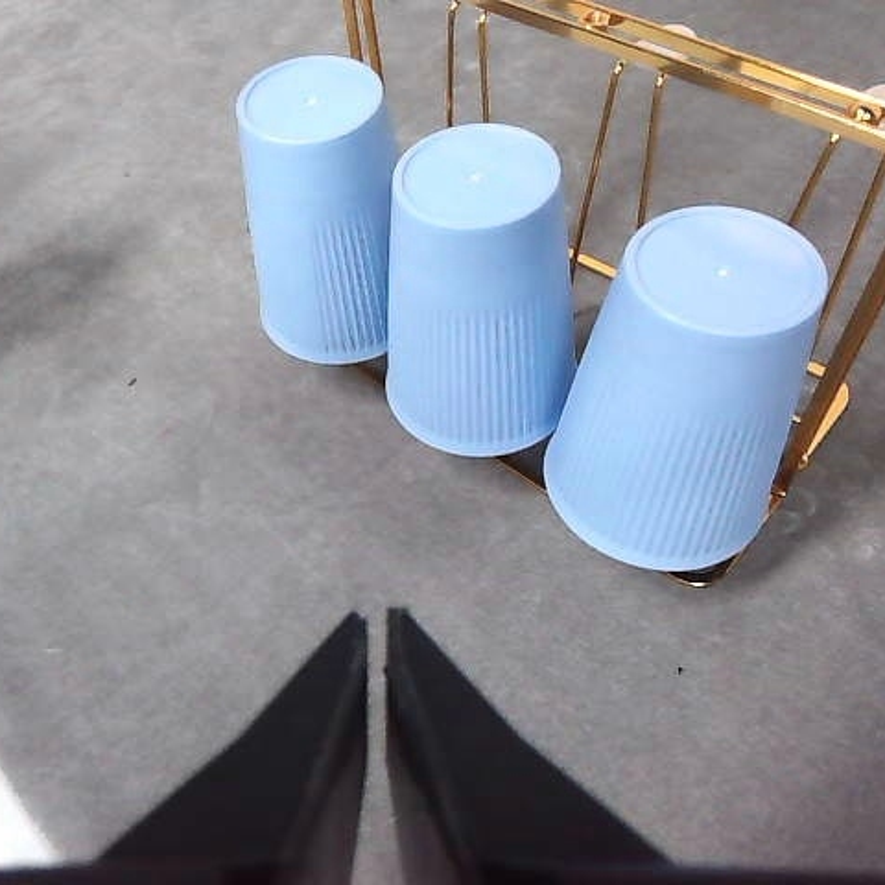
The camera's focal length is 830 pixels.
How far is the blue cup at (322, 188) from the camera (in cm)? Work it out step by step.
Actual span ~ 12.3 cm
Edges: (307, 58), (343, 362)
Apparent span = sqrt((343 - 307)**2 + (362 - 58)**2) = 306 px
Depth = focal length * actual span / apparent span = 830 * 12.3 / 306 = 33.4 cm
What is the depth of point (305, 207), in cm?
31.5
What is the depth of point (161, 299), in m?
0.48
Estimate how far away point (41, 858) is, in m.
0.32
